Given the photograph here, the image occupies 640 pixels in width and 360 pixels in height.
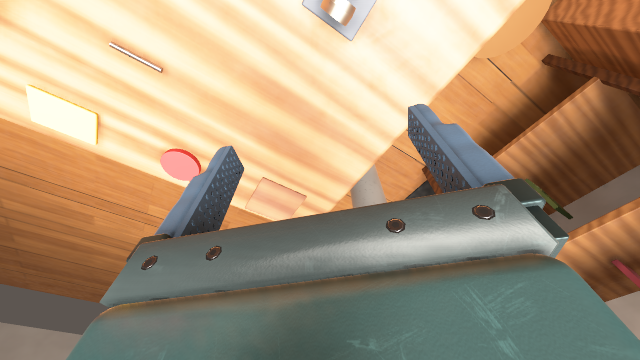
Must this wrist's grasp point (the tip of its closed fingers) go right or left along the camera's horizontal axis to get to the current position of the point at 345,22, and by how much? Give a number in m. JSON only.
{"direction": "right", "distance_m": 0.027}

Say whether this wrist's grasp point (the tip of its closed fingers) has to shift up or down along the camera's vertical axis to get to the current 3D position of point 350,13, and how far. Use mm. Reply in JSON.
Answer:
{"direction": "up", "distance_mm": 140}

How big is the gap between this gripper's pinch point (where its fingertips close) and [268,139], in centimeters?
23.1

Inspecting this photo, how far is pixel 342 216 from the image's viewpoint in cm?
6.6

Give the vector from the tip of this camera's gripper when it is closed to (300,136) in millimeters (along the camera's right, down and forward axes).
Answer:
(-29, -42, 211)

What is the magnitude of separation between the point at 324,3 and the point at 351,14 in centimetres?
2.9

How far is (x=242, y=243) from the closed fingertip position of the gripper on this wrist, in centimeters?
9.7

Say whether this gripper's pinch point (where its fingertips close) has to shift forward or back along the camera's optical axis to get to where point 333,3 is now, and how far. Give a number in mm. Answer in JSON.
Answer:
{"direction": "forward", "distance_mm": 75}

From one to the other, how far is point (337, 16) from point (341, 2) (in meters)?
0.01

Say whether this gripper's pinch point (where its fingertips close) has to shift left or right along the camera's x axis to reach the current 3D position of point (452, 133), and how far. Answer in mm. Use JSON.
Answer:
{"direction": "right", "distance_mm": 60}

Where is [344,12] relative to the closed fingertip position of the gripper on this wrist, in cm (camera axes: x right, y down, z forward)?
(2.5, -13.8, 7.9)

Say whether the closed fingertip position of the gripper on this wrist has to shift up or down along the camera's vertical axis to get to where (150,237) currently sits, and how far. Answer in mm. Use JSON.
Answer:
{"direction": "down", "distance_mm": 48}

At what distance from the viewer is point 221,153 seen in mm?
144

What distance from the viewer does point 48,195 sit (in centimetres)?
180.9

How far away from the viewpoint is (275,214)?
46.6 centimetres

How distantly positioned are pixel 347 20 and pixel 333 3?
0.070 ft

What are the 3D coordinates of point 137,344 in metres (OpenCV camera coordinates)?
(-0.039, 0.035, 0.050)

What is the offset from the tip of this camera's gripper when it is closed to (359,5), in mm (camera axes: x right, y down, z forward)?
(44, -164, 104)

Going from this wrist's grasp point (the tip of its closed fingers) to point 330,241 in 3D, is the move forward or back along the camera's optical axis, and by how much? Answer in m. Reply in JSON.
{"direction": "back", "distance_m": 0.090}

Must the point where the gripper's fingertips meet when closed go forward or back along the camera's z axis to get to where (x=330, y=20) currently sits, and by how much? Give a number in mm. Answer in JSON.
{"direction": "forward", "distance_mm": 113}
